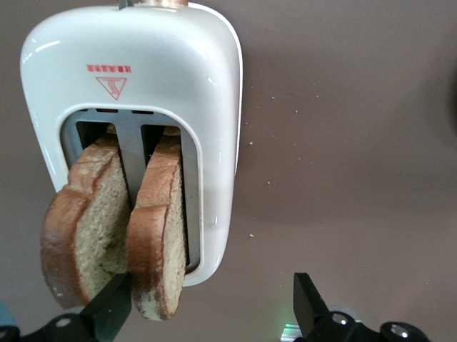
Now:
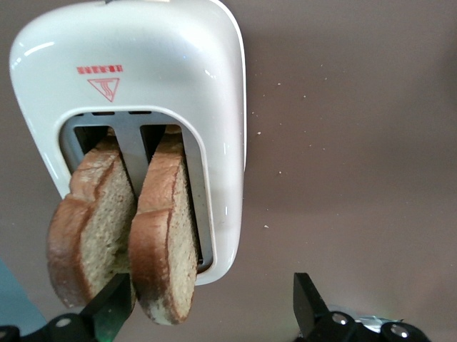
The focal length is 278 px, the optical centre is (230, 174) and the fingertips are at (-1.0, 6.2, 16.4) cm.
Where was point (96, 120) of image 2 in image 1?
[98, 116]
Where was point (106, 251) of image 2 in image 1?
[98, 244]
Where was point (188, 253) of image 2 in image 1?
[179, 251]
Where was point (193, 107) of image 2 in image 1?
[194, 111]
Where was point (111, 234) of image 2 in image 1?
[103, 228]
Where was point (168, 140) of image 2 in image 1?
[166, 141]
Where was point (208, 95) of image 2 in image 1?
[208, 101]
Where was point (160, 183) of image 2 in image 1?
[158, 180]
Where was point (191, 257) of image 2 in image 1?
[181, 256]
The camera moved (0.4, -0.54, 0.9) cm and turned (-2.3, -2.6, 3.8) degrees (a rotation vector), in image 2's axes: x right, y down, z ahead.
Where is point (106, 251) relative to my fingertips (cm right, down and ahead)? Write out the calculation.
In image 1: (98, 244)
Lens distortion: small
Without the rotation = (98, 244) rotated by (2.3, 2.6, -3.8) degrees = (119, 239)
Shift in x = 119 - 106 = 13 px
Pixels from centre = 119 - 230 = -111 px
Depth = (focal length · move right - pixels from centre · move ahead) / shift = (278 · 0.4 - (-111) · 0.9) / 13 = (111.2 - (-99.9)) / 13 = 211.1 / 13 = 16.2 cm
Right of the camera = (x - centre x) · depth / focal length = (106 - 230) · 16.2 / 278 = -7.2 cm
Down from the camera = (y - centre y) · depth / focal length = (251 - 174) · 16.2 / 278 = 4.5 cm
Offset = (right, down, depth) - fingertips = (-7.2, 4.5, 16.2) - (-1.0, 6.2, 16.4) = (-6.2, -1.7, -0.2) cm
Between the fingers? no
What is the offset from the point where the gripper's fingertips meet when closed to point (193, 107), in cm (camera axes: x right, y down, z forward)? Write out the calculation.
In image 1: (194, 111)
Lens distortion: small
Without the rotation = (194, 111) rotated by (2.3, 2.6, -3.8) degrees = (202, 102)
Shift in x = 202 - 193 = 9 px, too small to triangulate
Depth by eye ≈ 15.2 cm
Right of the camera = (x - centre x) · depth / focal length = (193 - 230) · 15.2 / 278 = -2.0 cm
Down from the camera = (y - centre y) · depth / focal length = (107 - 174) · 15.2 / 278 = -3.7 cm
Offset = (right, down, depth) - fingertips = (-2.0, -3.7, 15.2) - (-1.0, 6.2, 16.4) = (-1.0, -9.9, -1.2) cm
Between the fingers? no
